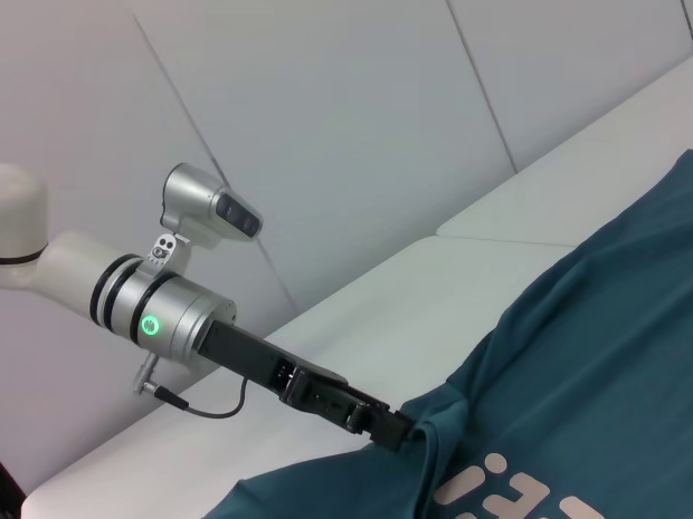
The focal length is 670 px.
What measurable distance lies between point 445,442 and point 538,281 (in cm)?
21.9

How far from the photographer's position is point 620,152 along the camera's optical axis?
0.887m

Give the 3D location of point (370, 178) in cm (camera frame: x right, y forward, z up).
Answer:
(3.4, 95.5, 11.5)

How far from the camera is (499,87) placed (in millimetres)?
1013

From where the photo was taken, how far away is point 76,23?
0.792 meters

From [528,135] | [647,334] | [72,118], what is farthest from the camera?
[528,135]

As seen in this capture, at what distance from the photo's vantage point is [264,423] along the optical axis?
67.0 cm

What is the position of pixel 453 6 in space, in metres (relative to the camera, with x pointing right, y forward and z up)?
(0.152, 0.970, 0.361)

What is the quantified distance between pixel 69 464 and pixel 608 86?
953 mm

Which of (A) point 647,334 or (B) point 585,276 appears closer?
(A) point 647,334

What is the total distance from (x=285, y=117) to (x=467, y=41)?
0.299m

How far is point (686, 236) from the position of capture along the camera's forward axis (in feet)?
1.907

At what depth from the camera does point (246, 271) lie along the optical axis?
90.6cm

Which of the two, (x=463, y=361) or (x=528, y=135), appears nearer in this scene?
(x=463, y=361)

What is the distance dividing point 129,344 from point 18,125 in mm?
286

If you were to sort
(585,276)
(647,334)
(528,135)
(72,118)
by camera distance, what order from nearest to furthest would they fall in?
1. (647,334)
2. (585,276)
3. (72,118)
4. (528,135)

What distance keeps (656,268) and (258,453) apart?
38.3cm

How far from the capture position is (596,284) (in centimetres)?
59.2

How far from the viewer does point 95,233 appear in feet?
2.717

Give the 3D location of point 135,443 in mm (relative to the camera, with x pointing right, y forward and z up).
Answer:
(-242, 788, -213)

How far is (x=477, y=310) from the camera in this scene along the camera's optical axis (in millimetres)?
662

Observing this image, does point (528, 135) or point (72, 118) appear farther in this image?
point (528, 135)

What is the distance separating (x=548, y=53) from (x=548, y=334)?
0.624m
